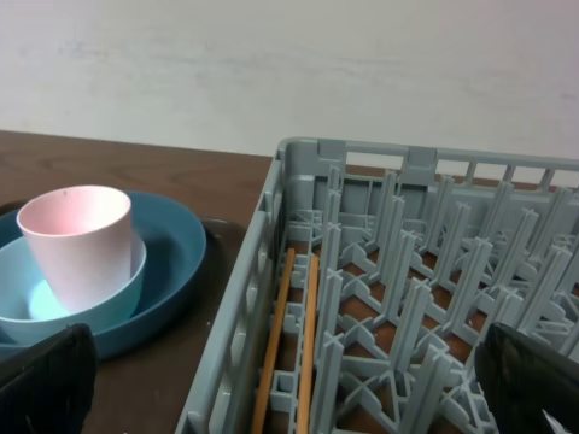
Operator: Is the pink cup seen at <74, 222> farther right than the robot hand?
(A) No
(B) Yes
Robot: (A) No
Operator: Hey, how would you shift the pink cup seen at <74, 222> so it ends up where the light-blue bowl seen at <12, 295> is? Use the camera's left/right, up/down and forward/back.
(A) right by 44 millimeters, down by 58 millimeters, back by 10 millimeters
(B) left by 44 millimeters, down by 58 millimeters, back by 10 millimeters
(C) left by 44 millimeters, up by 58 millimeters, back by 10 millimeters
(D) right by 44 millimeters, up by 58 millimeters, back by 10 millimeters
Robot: (B) left by 44 millimeters, down by 58 millimeters, back by 10 millimeters
